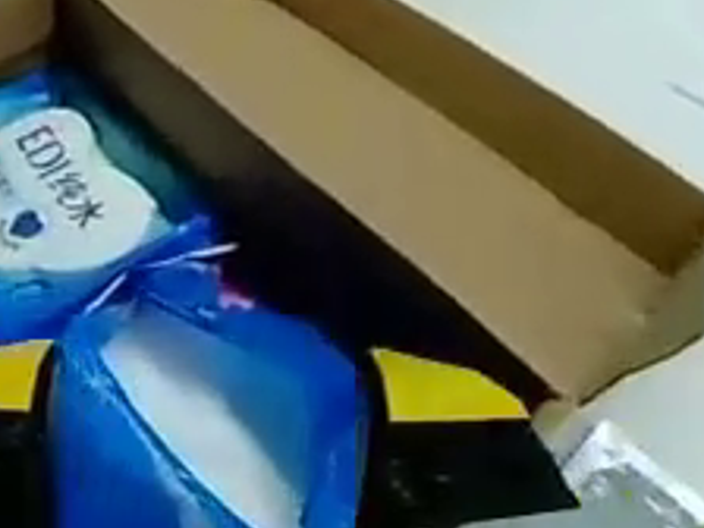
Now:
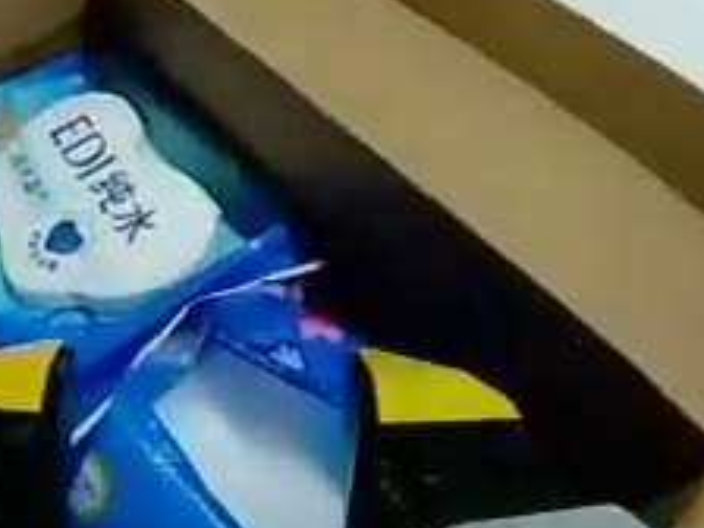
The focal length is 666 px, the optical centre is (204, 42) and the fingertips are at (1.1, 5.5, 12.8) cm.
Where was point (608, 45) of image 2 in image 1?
[509, 78]
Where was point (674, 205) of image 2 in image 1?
[559, 214]
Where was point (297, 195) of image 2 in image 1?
[220, 192]
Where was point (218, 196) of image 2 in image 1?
[155, 192]
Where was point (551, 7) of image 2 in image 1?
[462, 45]
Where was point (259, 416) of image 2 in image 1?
[182, 360]
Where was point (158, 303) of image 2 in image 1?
[103, 274]
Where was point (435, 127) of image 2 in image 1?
[337, 139]
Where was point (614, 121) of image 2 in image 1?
[509, 141]
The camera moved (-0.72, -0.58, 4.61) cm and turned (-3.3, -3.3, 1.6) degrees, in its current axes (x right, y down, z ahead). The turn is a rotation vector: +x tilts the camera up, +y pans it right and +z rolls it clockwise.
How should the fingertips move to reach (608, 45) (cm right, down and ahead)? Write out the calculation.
In image 1: (509, 78)
Lens distortion: too large to triangulate
Depth by eye ≈ 24.5 cm
Right of the camera ≈ 17.1 cm
Down from the camera ≈ 0.1 cm
Offset = (right, down, depth) − fingertips = (17.1, 0.1, 24.5) − (1.1, 5.5, 12.8) = (16.0, -5.4, 11.7) cm
Would the fingertips close on that exact spot? no
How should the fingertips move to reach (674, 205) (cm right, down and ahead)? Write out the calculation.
In image 1: (559, 214)
Lens distortion: too large to triangulate
Depth by eye ≈ 19.8 cm
Right of the camera ≈ 17.5 cm
Down from the camera ≈ 6.1 cm
Offset = (right, down, depth) − fingertips = (17.5, 6.1, 19.8) − (1.1, 5.5, 12.8) = (16.4, 0.6, 7.0) cm
Would the fingertips close on that exact spot? no
